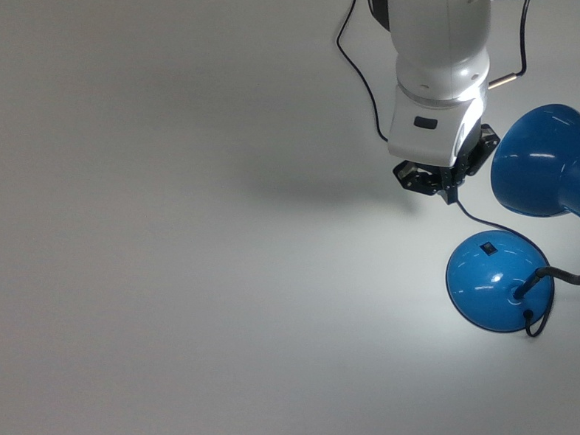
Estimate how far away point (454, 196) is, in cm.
79.9
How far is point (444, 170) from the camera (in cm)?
73.2
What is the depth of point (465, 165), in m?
0.741
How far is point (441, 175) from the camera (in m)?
0.736
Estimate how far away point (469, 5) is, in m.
0.516
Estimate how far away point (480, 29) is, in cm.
54.4
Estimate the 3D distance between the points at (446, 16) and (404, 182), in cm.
24.2
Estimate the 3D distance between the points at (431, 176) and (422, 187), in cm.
2.8
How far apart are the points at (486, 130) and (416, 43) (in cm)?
22.6
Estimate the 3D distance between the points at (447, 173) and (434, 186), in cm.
2.6
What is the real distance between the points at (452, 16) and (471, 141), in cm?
18.2
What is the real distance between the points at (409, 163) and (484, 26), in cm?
21.1
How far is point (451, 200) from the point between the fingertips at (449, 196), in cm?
1.3
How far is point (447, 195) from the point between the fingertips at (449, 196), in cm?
2.2
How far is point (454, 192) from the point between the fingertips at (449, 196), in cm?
2.3
